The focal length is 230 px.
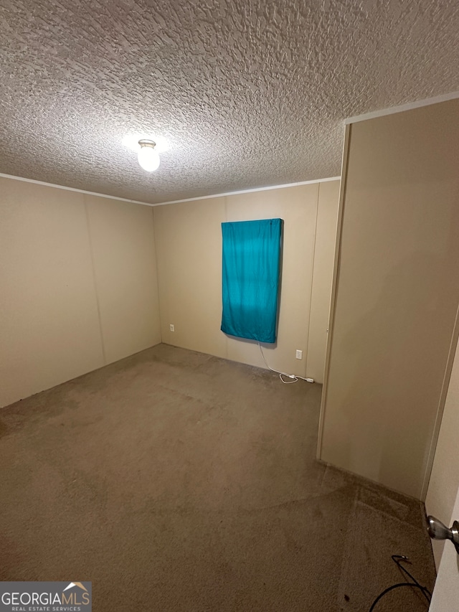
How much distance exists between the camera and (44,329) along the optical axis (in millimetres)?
2680

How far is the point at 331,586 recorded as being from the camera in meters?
1.11

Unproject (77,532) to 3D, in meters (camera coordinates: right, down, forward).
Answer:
(-0.88, 1.30, 1.33)

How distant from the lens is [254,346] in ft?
10.9

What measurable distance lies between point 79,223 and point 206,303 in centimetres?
196

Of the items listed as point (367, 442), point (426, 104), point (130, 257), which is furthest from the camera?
point (130, 257)

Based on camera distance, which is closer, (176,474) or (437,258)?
(437,258)

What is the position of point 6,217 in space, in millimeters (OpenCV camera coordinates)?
(-2236, -883, 2305)

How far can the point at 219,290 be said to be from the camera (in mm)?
3443

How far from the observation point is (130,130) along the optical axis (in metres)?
1.47

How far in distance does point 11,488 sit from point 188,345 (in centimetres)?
257

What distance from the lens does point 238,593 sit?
1.08m

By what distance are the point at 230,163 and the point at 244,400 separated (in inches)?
94.2

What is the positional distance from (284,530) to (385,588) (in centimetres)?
49

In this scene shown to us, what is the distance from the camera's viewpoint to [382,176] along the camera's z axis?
1296 mm

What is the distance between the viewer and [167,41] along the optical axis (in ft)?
2.78

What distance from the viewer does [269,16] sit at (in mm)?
764

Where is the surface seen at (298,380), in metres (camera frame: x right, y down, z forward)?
(0.89, 0.96, 2.97)

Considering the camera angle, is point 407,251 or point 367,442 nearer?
point 407,251

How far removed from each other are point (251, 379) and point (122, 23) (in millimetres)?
2998

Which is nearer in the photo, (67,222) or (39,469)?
(39,469)

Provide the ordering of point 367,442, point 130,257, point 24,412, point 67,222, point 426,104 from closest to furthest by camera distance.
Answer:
point 426,104 → point 367,442 → point 24,412 → point 67,222 → point 130,257

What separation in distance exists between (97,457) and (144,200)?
10.7ft
